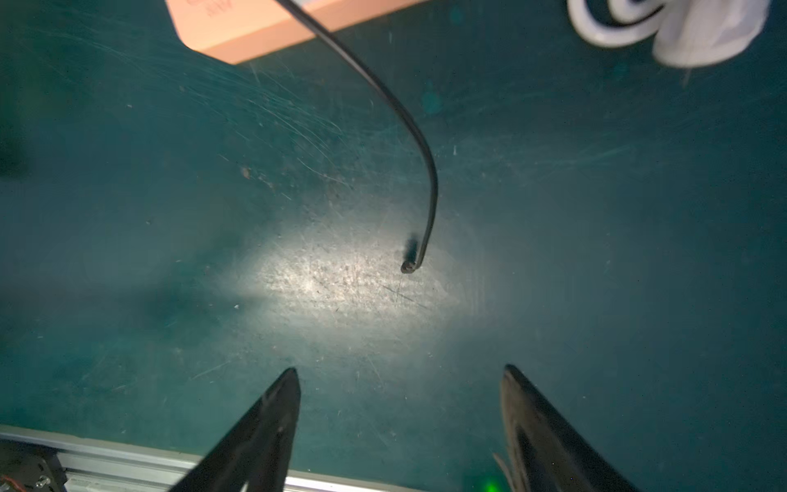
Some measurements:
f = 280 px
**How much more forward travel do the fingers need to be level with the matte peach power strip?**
12.1 cm

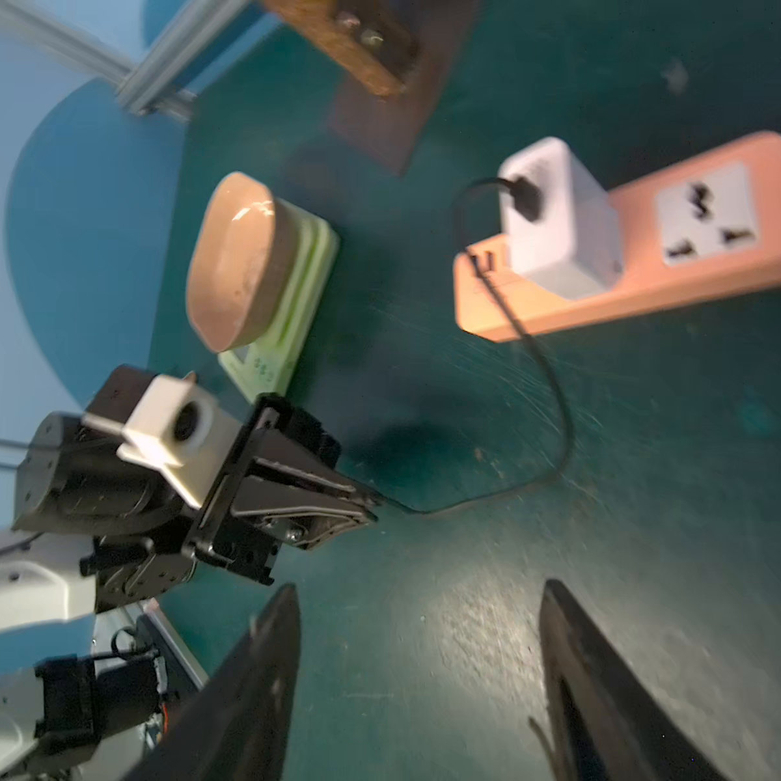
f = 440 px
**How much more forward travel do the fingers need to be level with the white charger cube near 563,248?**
11.1 cm

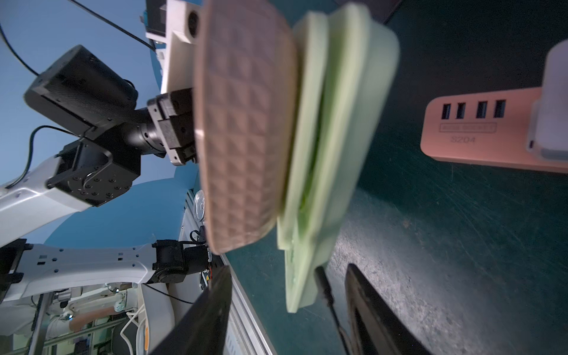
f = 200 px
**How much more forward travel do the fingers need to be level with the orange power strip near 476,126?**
8.8 cm

